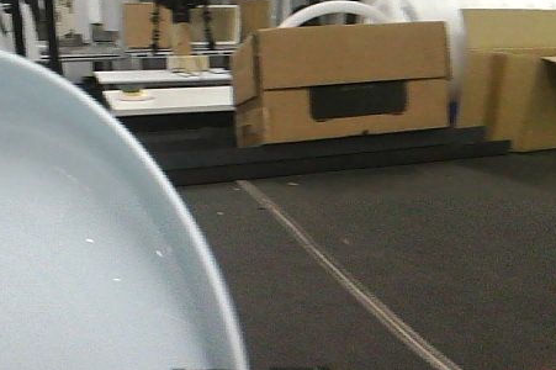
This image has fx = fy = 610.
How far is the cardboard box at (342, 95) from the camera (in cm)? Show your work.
Actual size ≈ 25.4 cm
Edges: (335, 26), (346, 135)
Size in the image = √((346 - 335)² + (135 - 26)²) = 110 px
Depth = focal length · actual size / size in the image = 610 · 25.4 / 110 = 140.9 cm
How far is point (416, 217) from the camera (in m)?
1.21
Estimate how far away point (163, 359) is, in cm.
15.8
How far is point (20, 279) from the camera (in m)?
0.18
